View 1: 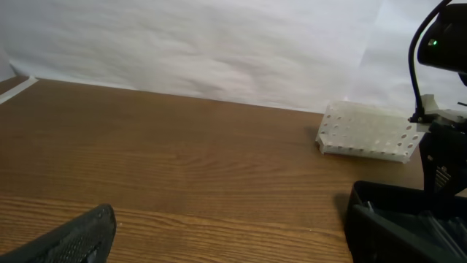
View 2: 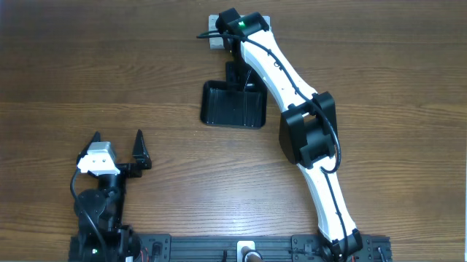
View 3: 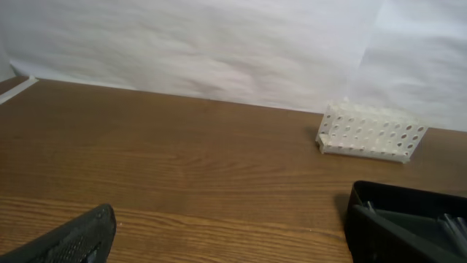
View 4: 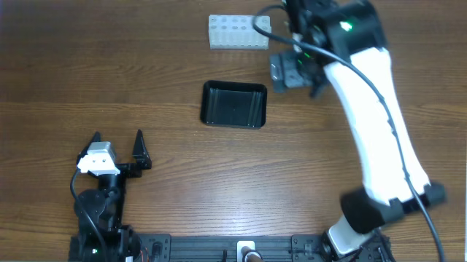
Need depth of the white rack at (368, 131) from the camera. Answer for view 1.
Measured from the camera, the white rack at (368, 131) is 452 mm away.
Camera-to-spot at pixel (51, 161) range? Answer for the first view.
The picture puts the spot at pixel (51, 161) at a depth of 365 mm.
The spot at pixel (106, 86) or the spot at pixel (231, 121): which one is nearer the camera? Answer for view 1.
Of the spot at pixel (106, 86) and the spot at pixel (231, 121), the camera is closer to the spot at pixel (231, 121).
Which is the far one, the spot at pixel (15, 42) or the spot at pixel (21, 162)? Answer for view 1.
Comparing the spot at pixel (15, 42) with the spot at pixel (21, 162), the object at greater depth is the spot at pixel (15, 42).
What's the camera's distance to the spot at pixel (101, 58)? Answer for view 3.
From the look of it, the spot at pixel (101, 58) is 603 mm from the camera.
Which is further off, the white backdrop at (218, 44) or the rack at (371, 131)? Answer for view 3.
Out of the white backdrop at (218, 44) and the rack at (371, 131), the one further from the camera is the white backdrop.
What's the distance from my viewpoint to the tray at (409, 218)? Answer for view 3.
The tray at (409, 218) has a depth from the camera of 342 mm.
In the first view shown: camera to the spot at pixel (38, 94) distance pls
The camera sees the spot at pixel (38, 94) at a depth of 558 mm.
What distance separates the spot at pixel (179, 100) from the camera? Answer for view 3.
Measured from the camera, the spot at pixel (179, 100) is 618 mm away.
